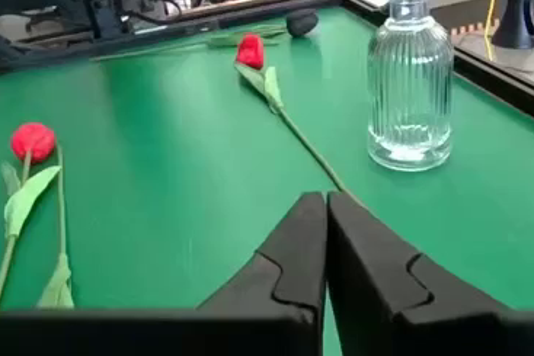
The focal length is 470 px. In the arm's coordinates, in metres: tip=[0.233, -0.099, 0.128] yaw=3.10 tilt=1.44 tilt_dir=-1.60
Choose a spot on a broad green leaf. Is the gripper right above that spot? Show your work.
Broad green leaf: at (8, 172)
Going straight down, the gripper lands: below the picture
Offset right in the picture ≈ -0.272 m
Offset up in the picture ≈ 0.263 m
Picture right, in the arm's axes = (cos(yaw), sin(yaw)) = (cos(3.10), sin(3.10)) = (-0.999, 0.042)
Picture up, in the arm's axes = (-sin(yaw), cos(yaw)) = (-0.042, -0.999)
Move = offset right × picture right + offset up × picture up = -0.272 × (-0.999, 0.042) + 0.263 × (-0.042, -0.999) = (0.261, -0.274) m
New position = tip + move = (0.233, -0.099) + (0.261, -0.274) = (0.494, -0.373) m
Distance to move = √(0.261² + (-0.274)²) = 0.378 m
Lined up (within 0.02 m)? 0.378 ≥ 0.02, so no
